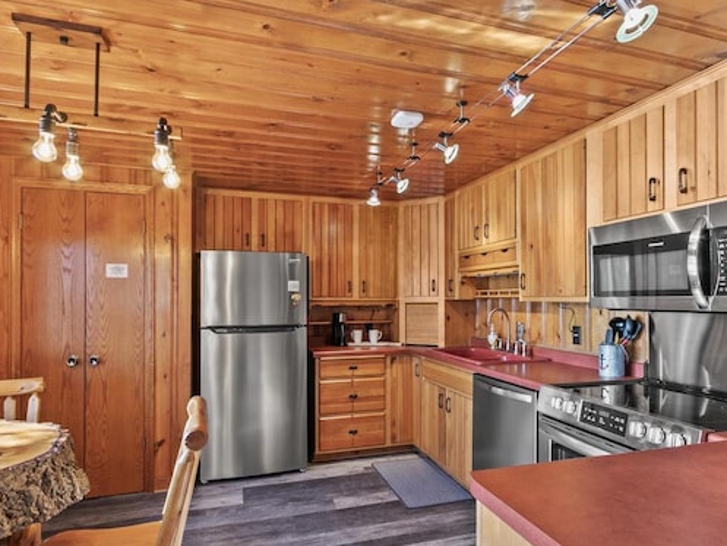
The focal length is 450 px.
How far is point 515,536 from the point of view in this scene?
98 cm

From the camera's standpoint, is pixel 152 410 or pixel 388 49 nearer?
pixel 388 49

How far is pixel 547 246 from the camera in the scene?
285 cm

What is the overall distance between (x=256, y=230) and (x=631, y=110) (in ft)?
9.84

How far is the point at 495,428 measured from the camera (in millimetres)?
2717

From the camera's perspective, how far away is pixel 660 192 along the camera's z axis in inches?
82.6

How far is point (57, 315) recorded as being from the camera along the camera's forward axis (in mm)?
3221

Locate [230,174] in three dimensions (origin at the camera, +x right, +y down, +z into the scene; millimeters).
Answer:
(-1035, -762, 3626)

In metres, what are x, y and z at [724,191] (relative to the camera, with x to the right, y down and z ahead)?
(1.48, -0.33, 1.81)

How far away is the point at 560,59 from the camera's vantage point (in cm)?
185

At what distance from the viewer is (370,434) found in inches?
156

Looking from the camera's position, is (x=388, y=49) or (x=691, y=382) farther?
(x=691, y=382)

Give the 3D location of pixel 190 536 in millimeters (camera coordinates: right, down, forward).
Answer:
(-1009, 1546, 2657)

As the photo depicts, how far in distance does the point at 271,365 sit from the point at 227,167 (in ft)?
5.04

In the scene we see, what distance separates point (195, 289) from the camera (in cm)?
372

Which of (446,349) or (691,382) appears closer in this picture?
(691,382)

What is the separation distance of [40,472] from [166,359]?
1774 millimetres

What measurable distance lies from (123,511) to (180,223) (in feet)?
6.59

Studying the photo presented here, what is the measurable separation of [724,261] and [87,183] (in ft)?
12.3

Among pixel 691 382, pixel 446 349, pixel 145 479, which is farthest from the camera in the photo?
pixel 446 349

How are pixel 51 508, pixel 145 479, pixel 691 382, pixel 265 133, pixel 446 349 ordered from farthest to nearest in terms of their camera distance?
pixel 446 349
pixel 145 479
pixel 265 133
pixel 691 382
pixel 51 508

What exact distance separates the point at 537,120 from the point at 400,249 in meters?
2.16

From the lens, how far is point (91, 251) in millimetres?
3307
